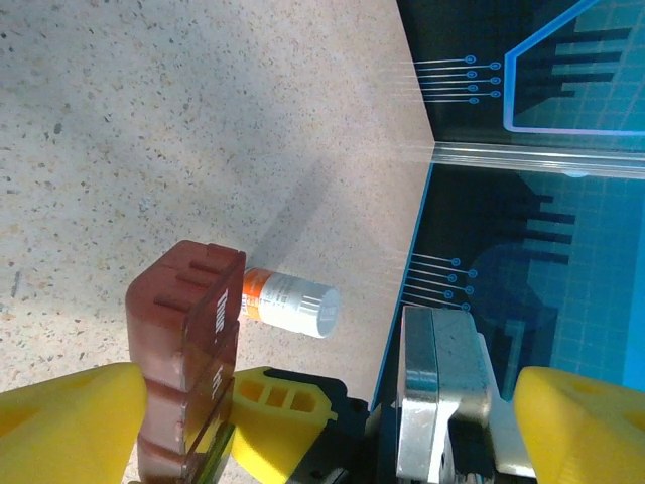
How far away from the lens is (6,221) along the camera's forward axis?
0.179m

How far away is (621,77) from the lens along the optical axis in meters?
0.603

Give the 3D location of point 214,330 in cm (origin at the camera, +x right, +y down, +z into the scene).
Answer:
(-3.2, 2.6, 11.5)

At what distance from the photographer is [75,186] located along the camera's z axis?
0.204 meters

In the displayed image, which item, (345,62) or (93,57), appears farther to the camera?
(345,62)

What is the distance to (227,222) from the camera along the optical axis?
12.38 inches

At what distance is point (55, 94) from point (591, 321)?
0.850 meters

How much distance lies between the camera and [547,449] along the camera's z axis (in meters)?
0.080

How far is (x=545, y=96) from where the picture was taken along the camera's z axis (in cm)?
68.7

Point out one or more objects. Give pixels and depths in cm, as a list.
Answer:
- white bottle [292, 303]: 30.5 cm
- strip [186, 343]: 9.8 cm

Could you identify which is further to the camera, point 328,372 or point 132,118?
point 328,372

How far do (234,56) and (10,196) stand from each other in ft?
0.588

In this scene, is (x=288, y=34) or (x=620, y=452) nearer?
(x=620, y=452)

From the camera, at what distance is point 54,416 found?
68mm

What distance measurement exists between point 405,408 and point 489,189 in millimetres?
858

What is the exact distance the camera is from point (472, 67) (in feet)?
2.204

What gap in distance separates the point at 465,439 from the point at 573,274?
2.613ft

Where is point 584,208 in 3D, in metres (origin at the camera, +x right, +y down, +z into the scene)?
(0.527, -0.067, 0.783)
